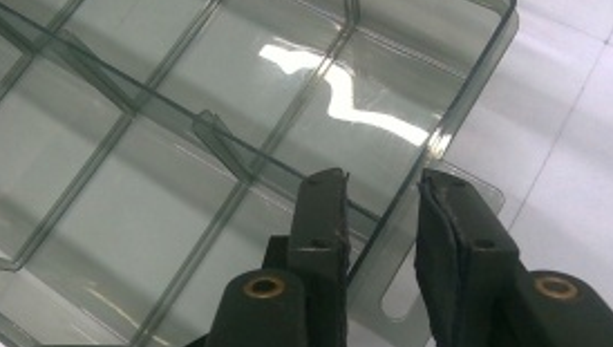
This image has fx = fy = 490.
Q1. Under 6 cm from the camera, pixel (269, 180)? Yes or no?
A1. no

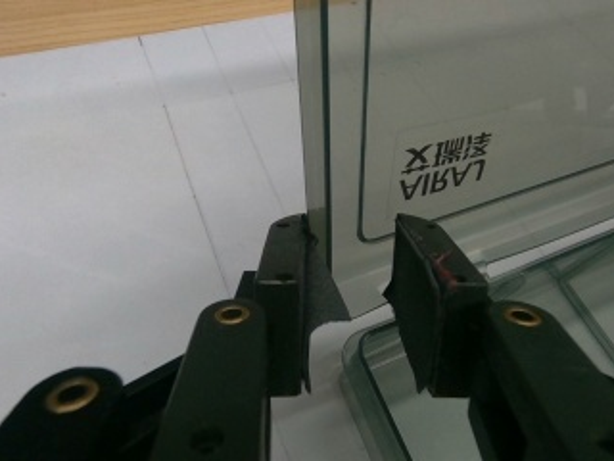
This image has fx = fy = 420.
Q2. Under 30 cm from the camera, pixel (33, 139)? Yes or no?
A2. yes

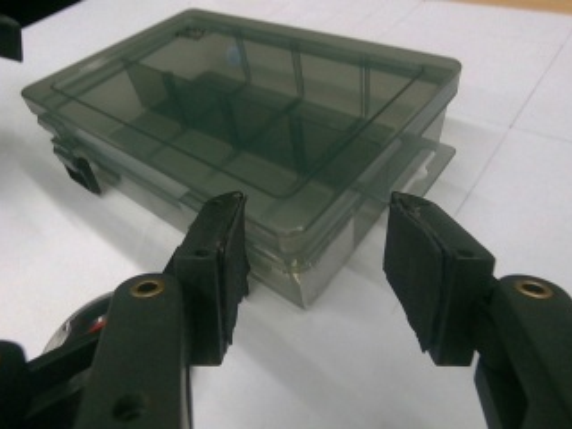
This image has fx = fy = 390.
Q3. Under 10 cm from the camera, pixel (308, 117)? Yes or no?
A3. no

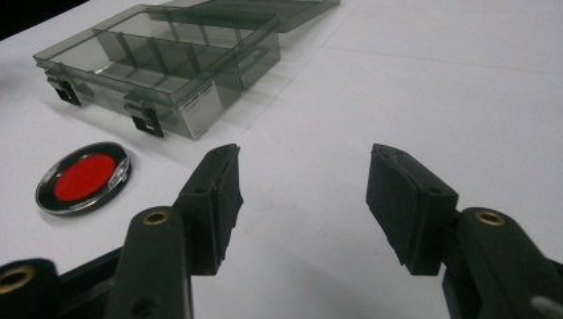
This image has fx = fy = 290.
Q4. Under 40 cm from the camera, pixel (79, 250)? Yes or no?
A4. yes

